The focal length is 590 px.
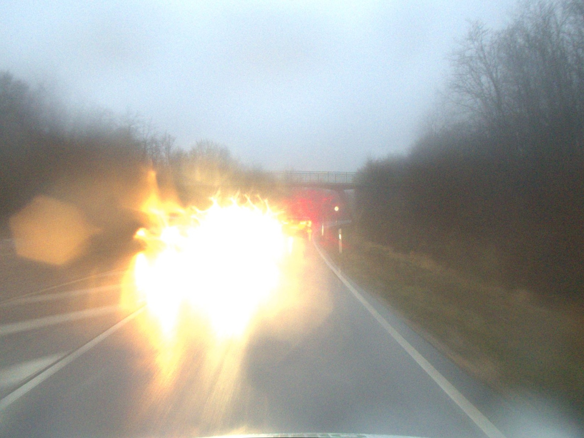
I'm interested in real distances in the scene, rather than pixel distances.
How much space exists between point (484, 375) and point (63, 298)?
8.05 metres

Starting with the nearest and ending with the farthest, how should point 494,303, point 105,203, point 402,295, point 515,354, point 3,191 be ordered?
point 515,354, point 494,303, point 402,295, point 3,191, point 105,203

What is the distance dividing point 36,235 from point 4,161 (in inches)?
164

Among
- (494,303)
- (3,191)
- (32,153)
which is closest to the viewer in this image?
(494,303)

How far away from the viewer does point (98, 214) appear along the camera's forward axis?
43170 mm

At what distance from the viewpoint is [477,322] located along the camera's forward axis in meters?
8.90

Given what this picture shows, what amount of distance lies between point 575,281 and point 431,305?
595cm

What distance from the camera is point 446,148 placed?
39971 mm

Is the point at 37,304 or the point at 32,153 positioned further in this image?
the point at 32,153

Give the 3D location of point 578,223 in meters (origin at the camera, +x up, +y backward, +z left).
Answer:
(-0.08, -12.81, -6.21)

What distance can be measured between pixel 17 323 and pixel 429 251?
23.0m

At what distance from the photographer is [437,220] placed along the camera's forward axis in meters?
26.9

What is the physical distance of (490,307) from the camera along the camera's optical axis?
1114cm

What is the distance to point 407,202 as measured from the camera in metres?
32.3

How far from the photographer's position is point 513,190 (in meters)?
20.7

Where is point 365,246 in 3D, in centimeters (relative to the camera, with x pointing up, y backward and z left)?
(-135, -3001, -372)

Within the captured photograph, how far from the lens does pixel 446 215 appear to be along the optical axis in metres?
26.1

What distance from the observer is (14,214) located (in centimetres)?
3360

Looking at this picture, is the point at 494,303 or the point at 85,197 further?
the point at 85,197

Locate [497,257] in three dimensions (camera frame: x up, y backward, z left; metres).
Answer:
(-1.28, -20.31, -7.06)

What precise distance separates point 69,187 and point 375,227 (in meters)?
22.0

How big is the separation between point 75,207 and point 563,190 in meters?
32.0

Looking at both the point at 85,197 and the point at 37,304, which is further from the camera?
the point at 85,197
